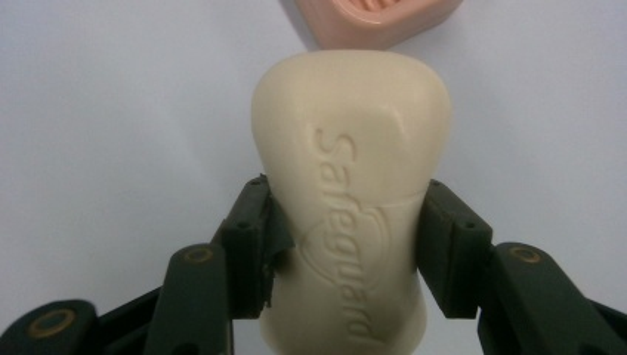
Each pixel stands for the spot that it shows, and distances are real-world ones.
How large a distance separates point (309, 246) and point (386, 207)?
0.071 feet

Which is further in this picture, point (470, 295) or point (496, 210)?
point (496, 210)

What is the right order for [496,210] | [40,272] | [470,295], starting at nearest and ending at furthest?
[470,295] → [40,272] → [496,210]

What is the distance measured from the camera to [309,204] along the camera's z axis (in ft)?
0.26

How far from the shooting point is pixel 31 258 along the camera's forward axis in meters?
0.14

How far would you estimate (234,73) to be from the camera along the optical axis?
0.16m

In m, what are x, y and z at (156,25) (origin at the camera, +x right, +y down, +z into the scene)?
(-0.075, -0.072, 0.152)

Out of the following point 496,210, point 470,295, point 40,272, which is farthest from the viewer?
point 496,210

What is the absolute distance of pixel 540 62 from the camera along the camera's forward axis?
0.18 metres

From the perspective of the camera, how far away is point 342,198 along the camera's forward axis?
7.9 centimetres

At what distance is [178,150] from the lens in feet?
0.50

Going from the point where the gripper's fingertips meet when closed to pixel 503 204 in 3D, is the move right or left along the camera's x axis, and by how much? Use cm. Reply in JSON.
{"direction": "right", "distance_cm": 9.8}

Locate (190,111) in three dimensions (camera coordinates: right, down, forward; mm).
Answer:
(-59, -31, 154)

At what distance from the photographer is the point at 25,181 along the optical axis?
143 millimetres

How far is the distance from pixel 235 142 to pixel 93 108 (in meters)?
0.07

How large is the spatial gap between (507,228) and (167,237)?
18.1cm

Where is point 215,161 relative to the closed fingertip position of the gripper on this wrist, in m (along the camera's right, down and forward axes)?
(-0.056, -0.014, 0.043)

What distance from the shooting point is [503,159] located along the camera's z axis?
0.591 ft

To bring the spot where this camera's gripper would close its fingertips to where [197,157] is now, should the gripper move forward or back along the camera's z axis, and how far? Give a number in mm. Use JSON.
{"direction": "forward", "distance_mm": 42}

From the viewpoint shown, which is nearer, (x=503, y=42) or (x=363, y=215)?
(x=363, y=215)

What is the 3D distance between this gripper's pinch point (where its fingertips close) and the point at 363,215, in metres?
0.03

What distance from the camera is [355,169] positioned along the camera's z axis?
78 mm

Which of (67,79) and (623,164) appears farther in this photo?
(623,164)

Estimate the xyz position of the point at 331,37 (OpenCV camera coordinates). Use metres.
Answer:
(0.009, -0.068, 0.155)

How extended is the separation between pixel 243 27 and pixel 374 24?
0.07m

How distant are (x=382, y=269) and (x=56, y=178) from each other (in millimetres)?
150

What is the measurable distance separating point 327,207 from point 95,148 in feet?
0.41
